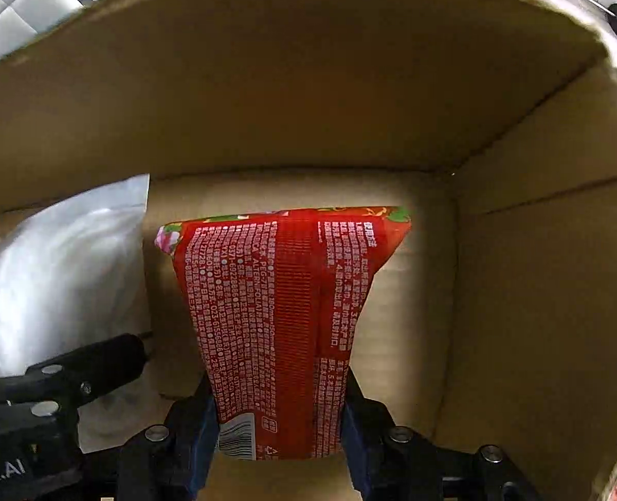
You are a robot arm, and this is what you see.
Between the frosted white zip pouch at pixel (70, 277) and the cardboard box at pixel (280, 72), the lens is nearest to the cardboard box.
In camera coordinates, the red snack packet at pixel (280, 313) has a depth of 3.1 in.
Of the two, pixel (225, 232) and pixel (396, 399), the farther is pixel (396, 399).
